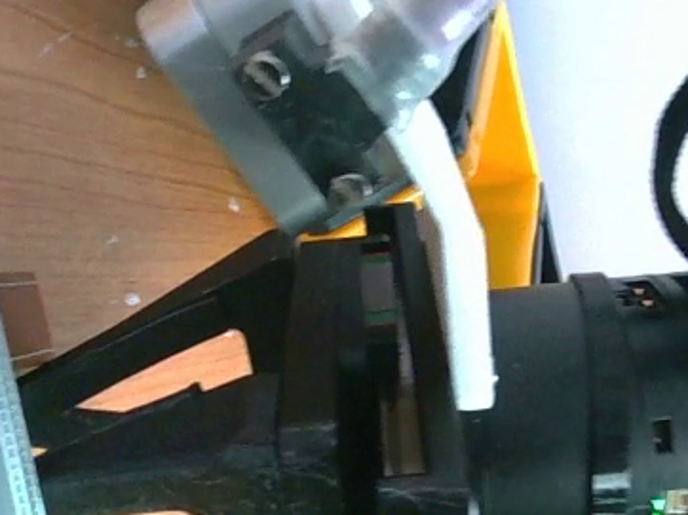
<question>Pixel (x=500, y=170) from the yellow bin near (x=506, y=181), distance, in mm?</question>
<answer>8 millimeters</answer>
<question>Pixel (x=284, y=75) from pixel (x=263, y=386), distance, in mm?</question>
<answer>51 millimeters</answer>
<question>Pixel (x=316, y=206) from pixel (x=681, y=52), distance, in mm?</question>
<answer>765 millimeters</answer>
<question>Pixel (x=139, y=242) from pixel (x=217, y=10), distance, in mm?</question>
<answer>140 millimeters</answer>
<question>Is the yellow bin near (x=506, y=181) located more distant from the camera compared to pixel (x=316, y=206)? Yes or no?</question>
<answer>yes</answer>
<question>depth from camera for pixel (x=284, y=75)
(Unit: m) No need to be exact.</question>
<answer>0.10 meters</answer>
